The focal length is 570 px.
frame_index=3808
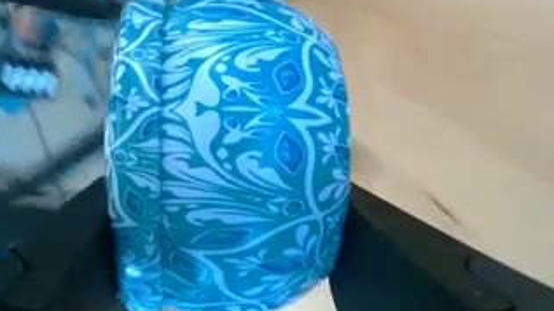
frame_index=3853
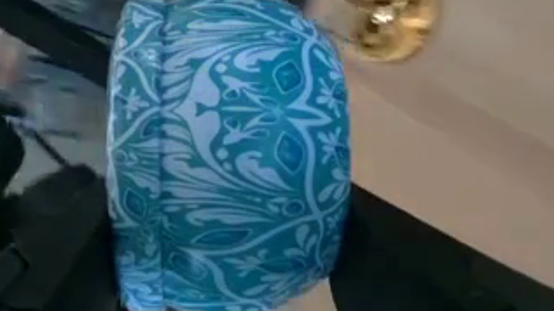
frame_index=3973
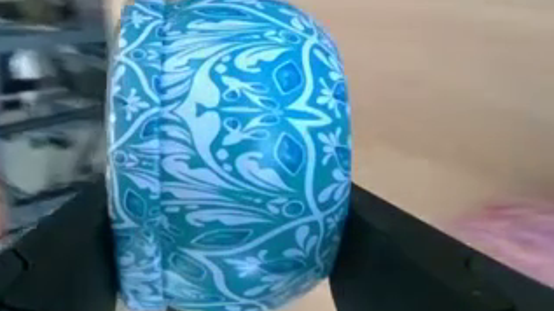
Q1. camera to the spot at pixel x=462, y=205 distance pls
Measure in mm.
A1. 250mm

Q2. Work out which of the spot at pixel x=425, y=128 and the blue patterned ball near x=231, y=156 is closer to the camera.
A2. The blue patterned ball near x=231, y=156

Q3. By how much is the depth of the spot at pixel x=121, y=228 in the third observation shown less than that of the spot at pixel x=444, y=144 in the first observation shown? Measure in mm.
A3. 305mm

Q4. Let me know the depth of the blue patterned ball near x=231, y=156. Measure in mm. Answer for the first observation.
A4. 83mm

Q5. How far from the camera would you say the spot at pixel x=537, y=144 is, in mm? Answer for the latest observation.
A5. 221mm

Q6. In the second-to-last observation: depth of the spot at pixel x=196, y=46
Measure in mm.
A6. 88mm

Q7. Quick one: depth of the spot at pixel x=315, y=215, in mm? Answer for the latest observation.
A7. 90mm

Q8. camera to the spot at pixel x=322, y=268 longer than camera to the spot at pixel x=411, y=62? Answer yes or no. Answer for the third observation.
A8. No

